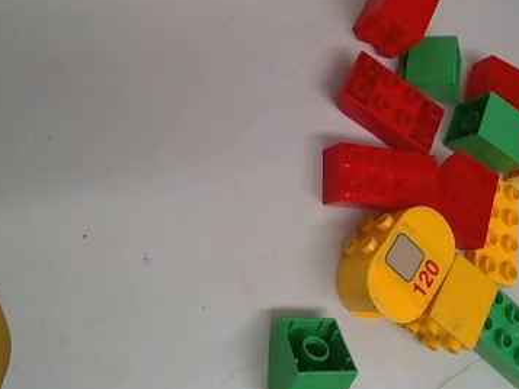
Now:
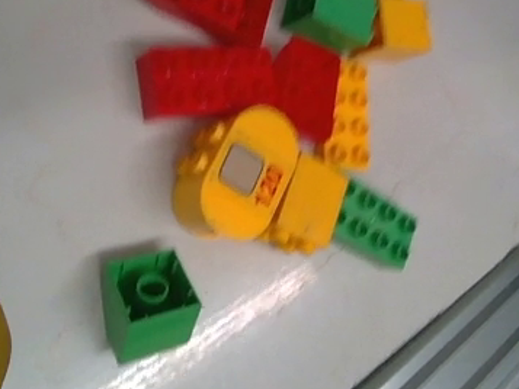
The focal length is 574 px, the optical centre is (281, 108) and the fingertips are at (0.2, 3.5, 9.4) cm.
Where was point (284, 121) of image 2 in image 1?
[444, 223]
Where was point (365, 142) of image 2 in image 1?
[514, 260]
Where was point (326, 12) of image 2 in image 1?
[488, 133]
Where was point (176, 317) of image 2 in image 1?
[335, 378]
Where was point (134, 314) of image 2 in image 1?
[301, 365]
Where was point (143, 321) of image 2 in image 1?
[307, 374]
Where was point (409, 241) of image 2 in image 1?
out of view
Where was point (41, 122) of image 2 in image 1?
[244, 190]
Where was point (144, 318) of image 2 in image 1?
[309, 372]
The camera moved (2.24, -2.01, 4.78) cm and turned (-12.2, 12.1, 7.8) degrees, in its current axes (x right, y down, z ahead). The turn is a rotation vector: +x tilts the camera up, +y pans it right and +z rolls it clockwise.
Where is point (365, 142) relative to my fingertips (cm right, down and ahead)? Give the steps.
In image 1: (514, 260)
Lens distortion: small
Corrected for the turn = (514, 260) rotated by (12.2, -12.1, -7.8) degrees = (387, 107)
Disparity in y = 107 - 142 = -35 px
Pixels from centre = 107 - 108 = -1 px
Depth = (focal length × move down - pixels from centre × move ahead) / disparity = (574 × (-2.01) - (-1) × 4.78) / (-35) = (-1153.74 - (-4.78)) / (-35) = -1148.96 / (-35) = 32.8 cm
Right of the camera = (x - centre x) × depth / focal length = (365 - 281) × 32.8 / 574 = 4.8 cm
Down from the camera = (y - centre y) × depth / focal length = (142 - 108) × 32.8 / 574 = 1.9 cm
Offset = (right, down, depth) - fingertips = (4.8, 1.9, 32.8) - (0.2, 3.5, 9.4) = (4.6, -1.6, 23.4) cm
Would closing now pinch that exact spot? no
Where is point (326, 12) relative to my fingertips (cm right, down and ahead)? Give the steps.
In image 1: (488, 133)
Lens distortion: small, but the point shifts too little to triangulate reliably
Estimated depth ≈ 29.8 cm
Right of the camera = (x - centre x) × depth / focal length = (326 - 281) × 29.8 / 574 = 2.3 cm
Down from the camera = (y - centre y) × depth / focal length = (12 - 108) × 29.8 / 574 = -5.0 cm
Offset = (right, down, depth) - fingertips = (2.3, -5.0, 29.8) - (0.2, 3.5, 9.4) = (2.1, -8.5, 20.4) cm
Would closing now pinch that exact spot? no
